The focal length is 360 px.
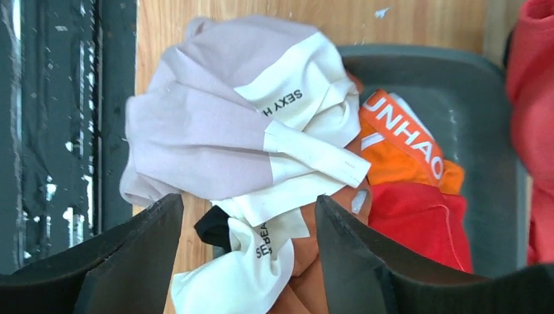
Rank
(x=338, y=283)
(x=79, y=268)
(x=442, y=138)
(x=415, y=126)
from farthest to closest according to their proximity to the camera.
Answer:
(x=442, y=138)
(x=415, y=126)
(x=338, y=283)
(x=79, y=268)

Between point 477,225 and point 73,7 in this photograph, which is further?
point 477,225

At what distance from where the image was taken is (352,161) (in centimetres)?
25.0

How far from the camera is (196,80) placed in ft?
0.834

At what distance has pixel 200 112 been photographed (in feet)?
0.805

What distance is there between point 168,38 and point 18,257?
0.797 ft

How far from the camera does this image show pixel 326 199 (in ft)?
0.456

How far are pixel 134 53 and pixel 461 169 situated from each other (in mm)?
316

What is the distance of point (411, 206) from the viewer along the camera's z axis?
273mm

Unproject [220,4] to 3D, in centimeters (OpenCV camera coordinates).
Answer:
(-5.2, -13.9, 32.2)

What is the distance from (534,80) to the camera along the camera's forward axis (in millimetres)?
240

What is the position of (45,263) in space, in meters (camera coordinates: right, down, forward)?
(-0.053, 0.024, 0.078)

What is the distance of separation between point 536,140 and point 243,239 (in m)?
0.229

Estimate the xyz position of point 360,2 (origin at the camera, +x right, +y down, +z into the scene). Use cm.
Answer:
(7.8, -14.5, 33.7)

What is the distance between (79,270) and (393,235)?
0.779ft

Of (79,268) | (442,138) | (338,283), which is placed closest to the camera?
(79,268)

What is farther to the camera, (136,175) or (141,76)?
(141,76)

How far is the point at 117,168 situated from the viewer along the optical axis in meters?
0.326

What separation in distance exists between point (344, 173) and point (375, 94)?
0.109 m

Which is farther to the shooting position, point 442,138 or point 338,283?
point 442,138

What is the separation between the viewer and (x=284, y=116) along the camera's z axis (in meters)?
0.265

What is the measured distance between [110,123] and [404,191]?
0.265 m

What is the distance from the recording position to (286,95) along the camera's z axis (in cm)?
26.2
